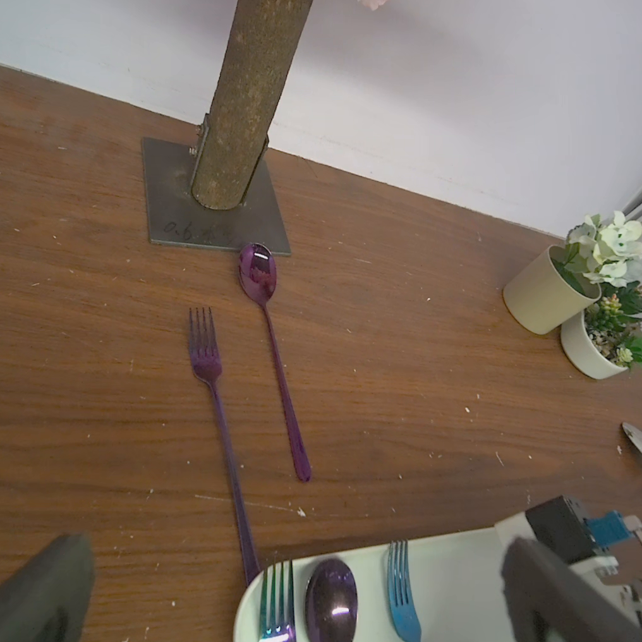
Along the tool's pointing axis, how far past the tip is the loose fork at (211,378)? Still 0.231 metres.
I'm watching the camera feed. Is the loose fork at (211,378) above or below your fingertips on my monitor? In the shot, the loose fork at (211,378) is above the fingertips.
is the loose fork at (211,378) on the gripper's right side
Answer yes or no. No
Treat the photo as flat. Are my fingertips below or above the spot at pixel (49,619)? In the photo, the fingertips are above the spot at pixel (49,619).
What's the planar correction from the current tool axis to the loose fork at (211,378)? It's 0.069 metres to the left and 0.126 metres down in the gripper's frame.
